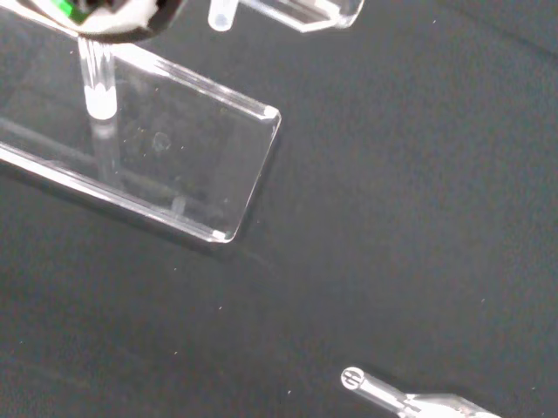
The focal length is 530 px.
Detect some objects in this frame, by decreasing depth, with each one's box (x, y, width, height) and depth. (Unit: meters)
1. clear plastic tray: [0, 0, 281, 243], 0.321 m
2. clear plastic tube: [78, 37, 40, 83], 0.265 m

